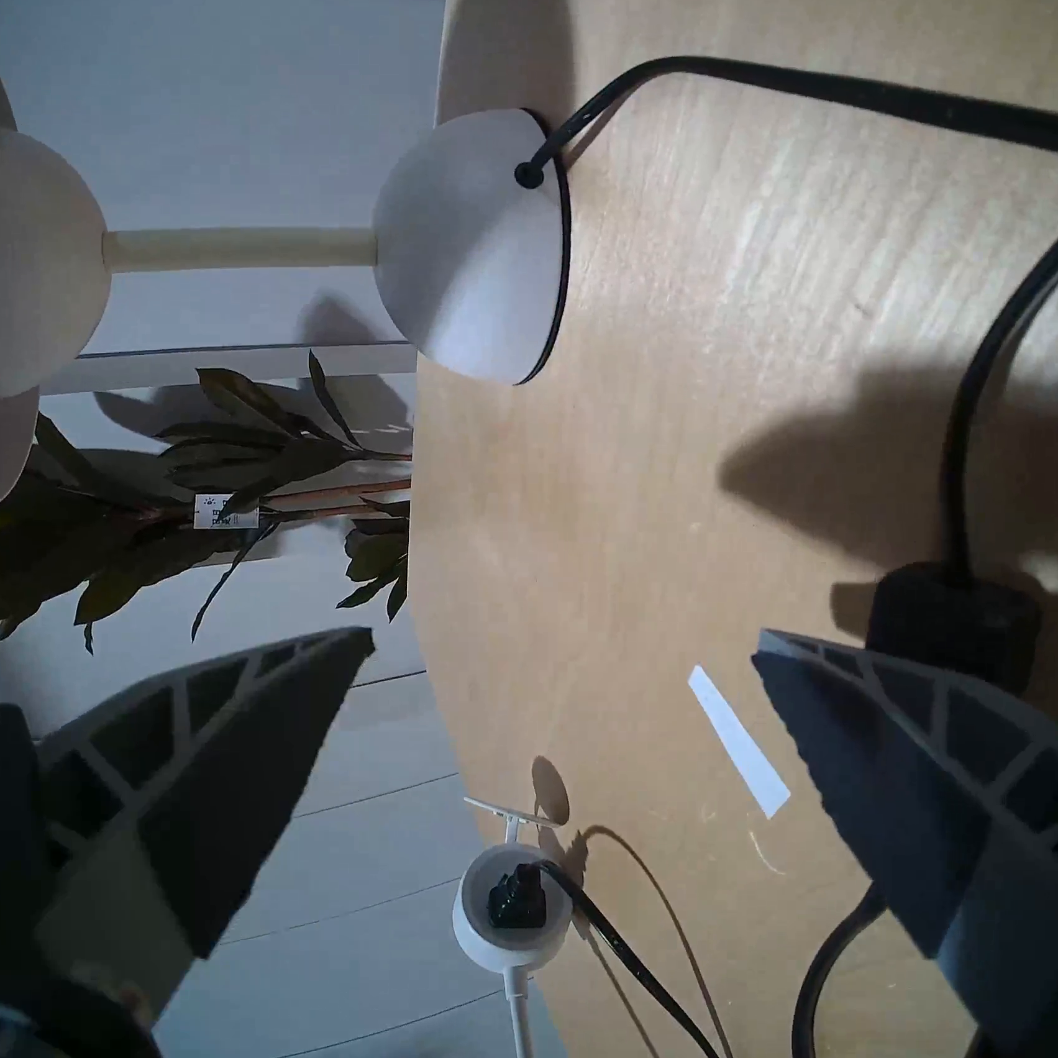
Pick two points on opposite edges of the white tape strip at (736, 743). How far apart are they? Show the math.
Actual size: about 4.4 cm
Edges: (690, 674), (780, 807)
Size in pixels = sqrt((780 - 690)^2 + (807 - 674)^2) = 161 px
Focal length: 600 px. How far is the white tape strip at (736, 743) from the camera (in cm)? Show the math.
Depth = focal length * actual size / size in pixels = 600 * 4.4 / 161 = 16.4 cm
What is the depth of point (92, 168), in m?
1.07
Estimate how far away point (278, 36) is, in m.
1.09
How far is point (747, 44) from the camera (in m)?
0.13
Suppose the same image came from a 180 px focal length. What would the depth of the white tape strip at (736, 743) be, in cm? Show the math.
Depth = focal length * actual size / size in pixels = 180 * 4.4 / 161 = 4.9 cm
